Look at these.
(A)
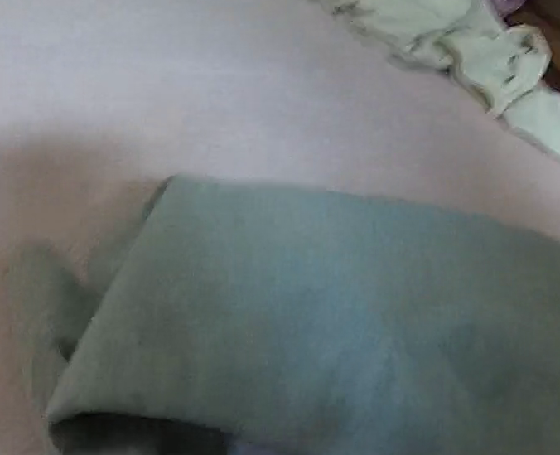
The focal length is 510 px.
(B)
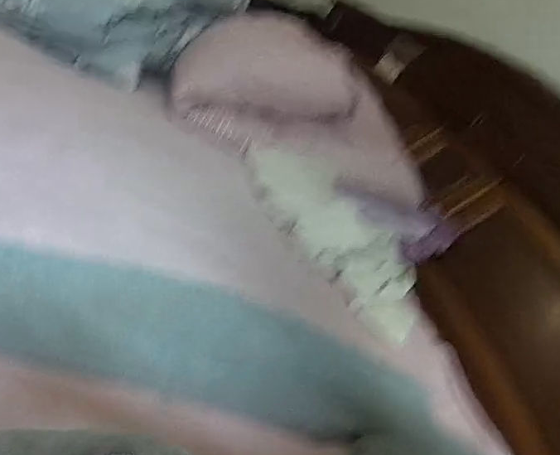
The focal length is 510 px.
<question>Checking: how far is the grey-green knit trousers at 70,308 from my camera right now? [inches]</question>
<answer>15.7</answer>
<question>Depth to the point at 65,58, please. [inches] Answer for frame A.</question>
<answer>11.2</answer>
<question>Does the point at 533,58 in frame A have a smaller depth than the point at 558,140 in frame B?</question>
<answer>yes</answer>
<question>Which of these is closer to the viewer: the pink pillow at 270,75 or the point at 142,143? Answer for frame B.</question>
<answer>point at 142,143</answer>
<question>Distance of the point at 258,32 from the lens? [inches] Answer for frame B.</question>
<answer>47.6</answer>
